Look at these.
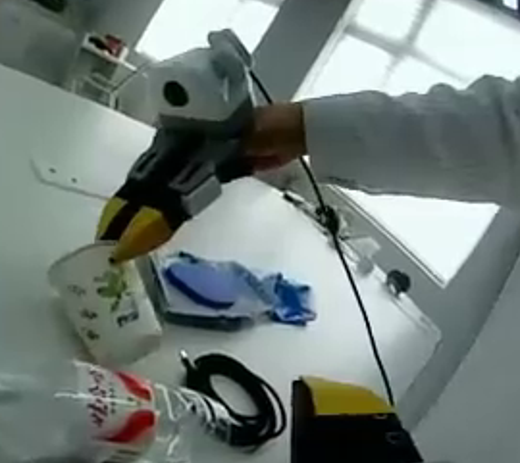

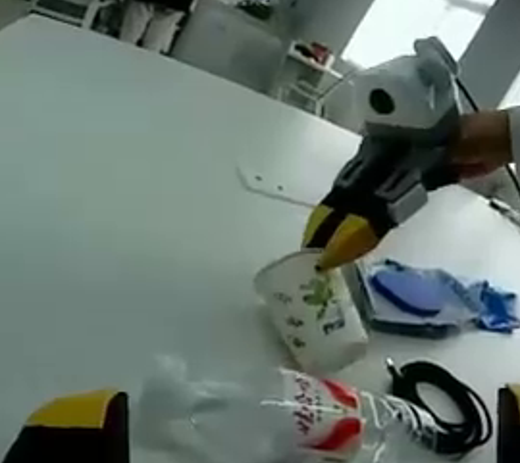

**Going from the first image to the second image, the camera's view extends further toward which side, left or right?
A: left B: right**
A

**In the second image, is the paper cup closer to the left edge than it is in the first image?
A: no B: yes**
A

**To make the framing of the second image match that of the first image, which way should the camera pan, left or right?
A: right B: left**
A

